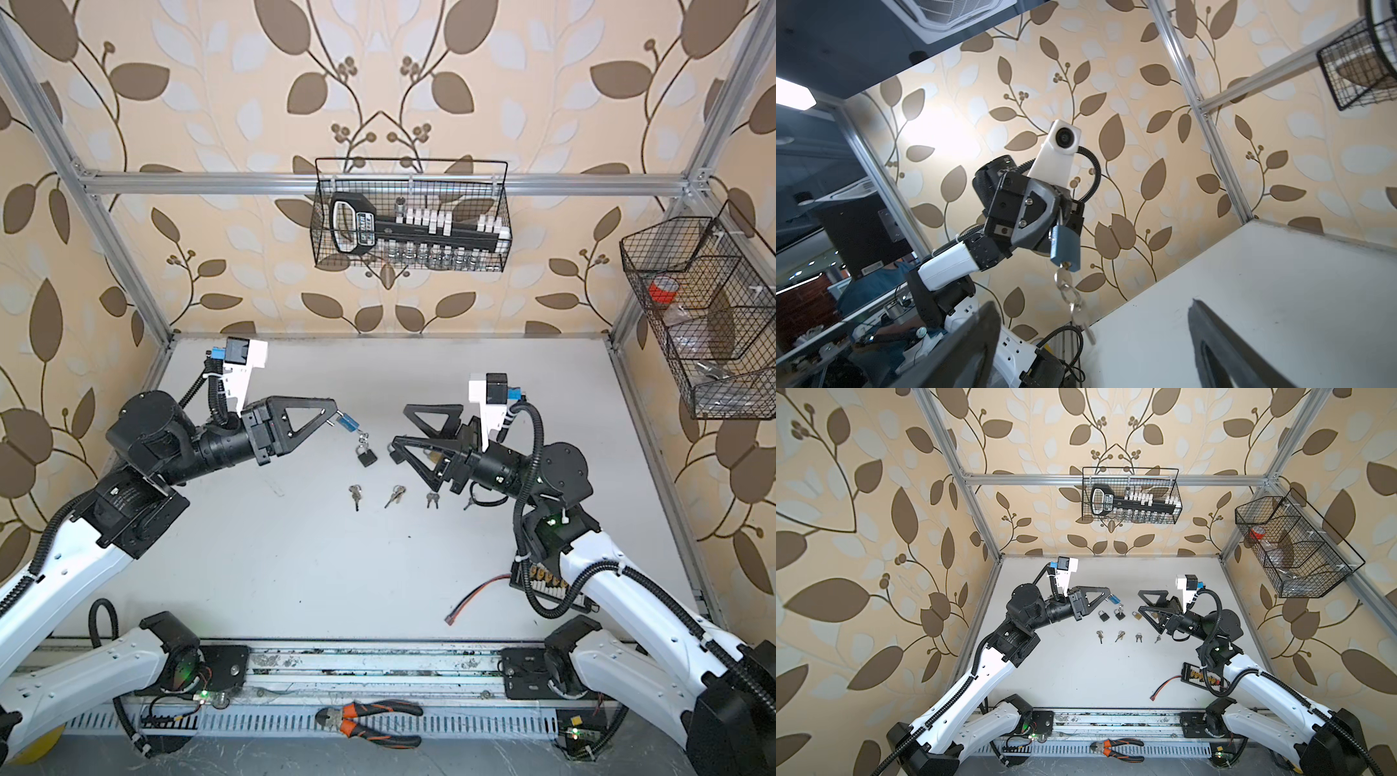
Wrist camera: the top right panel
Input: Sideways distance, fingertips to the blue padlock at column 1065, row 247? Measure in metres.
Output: Left: 0.019 m
